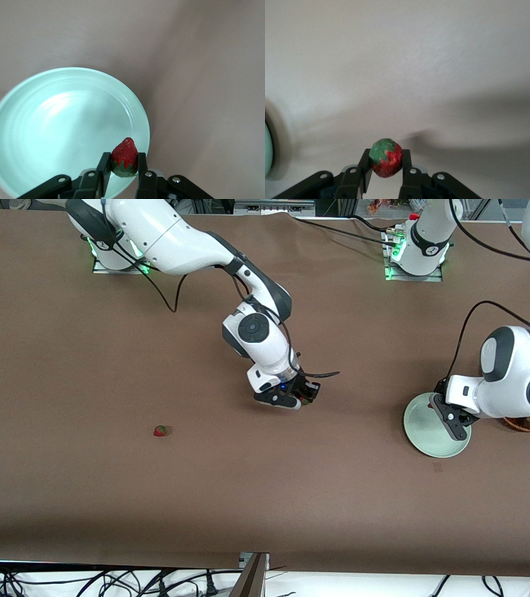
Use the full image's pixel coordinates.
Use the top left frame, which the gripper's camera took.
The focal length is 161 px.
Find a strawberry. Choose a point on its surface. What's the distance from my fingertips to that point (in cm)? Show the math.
Where the fingertips would meet: at (123, 161), depth ≈ 16.4 cm
Strawberry: at (124, 157), depth ≈ 14.7 cm
Forward = object depth - fingertip depth = 14.7 - 16.4 = -1.7 cm
Right of the fingertips ≈ 0.2 cm
Down from the fingertips ≈ -1.0 cm
Distance = √(forward² + right² + down²) = √((-1.7)² + 0.2² + (-1.0)²) = 2.0 cm
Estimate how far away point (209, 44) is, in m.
0.260
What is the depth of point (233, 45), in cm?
27.2
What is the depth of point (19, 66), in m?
0.196
